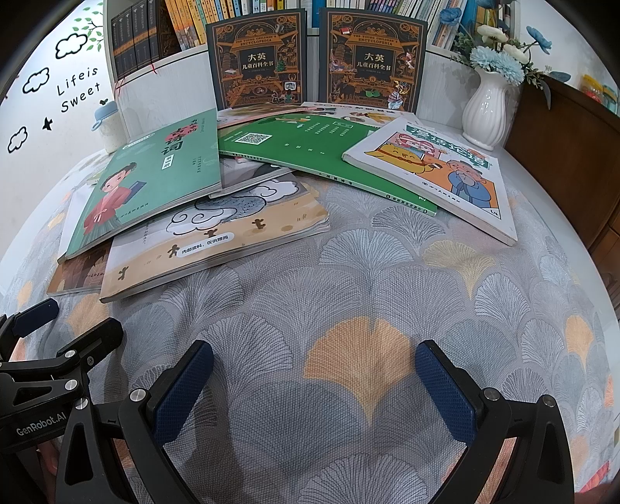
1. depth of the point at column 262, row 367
102 millimetres
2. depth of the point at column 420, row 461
74 millimetres
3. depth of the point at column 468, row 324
112 millimetres
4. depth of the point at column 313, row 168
184 millimetres
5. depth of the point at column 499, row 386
88 millimetres
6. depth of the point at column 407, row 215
166 millimetres
